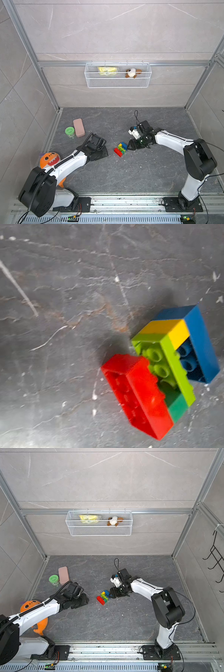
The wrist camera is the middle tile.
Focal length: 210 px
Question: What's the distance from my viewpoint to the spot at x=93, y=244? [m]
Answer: 0.175 metres

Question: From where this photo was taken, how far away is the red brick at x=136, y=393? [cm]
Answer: 16.2 centimetres

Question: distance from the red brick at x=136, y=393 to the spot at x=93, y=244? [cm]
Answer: 11.2 centimetres

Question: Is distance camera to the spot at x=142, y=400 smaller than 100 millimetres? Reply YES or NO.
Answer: NO

